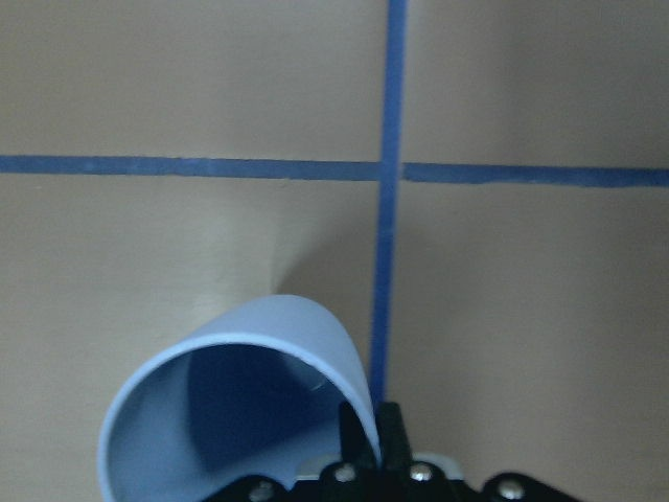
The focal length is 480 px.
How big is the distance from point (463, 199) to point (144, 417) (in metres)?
0.181

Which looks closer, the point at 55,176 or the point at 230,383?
the point at 230,383

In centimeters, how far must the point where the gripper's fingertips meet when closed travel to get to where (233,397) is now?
9.2

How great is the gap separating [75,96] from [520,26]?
0.239 meters

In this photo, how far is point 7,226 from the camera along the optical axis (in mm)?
273

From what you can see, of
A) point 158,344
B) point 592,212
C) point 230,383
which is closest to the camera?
point 230,383

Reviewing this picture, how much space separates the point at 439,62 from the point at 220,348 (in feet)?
0.594

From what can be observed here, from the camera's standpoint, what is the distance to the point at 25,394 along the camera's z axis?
0.281m

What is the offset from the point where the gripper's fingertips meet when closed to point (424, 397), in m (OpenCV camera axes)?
(0.035, 0.023, 0.106)

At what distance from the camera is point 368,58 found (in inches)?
9.94

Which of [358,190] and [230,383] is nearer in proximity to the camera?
[230,383]

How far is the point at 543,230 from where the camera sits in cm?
25.4

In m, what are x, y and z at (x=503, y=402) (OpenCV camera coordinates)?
(0.090, 0.083, 0.264)

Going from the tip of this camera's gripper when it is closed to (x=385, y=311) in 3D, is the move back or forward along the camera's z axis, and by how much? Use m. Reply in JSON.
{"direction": "forward", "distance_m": 0.103}

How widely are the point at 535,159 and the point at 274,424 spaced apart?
0.611 ft

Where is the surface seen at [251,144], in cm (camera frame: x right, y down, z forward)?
(-4.7, -5.7, 26.0)

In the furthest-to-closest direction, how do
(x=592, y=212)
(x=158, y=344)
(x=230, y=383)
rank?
(x=158, y=344)
(x=592, y=212)
(x=230, y=383)

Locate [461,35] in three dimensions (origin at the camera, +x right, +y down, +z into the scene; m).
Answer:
(0.063, -0.111, 0.249)

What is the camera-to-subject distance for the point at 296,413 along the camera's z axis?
0.235m

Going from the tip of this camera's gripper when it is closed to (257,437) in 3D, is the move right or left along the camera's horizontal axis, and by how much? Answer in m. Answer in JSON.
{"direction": "left", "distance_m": 0.048}

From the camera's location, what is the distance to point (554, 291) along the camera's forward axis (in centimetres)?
25.7

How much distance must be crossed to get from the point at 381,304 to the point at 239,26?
166mm

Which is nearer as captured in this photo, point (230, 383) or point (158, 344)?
point (230, 383)

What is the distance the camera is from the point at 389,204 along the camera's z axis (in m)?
0.258

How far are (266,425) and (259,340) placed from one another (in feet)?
0.323

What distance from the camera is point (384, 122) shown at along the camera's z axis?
0.255 metres

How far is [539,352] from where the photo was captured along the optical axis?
0.853 feet
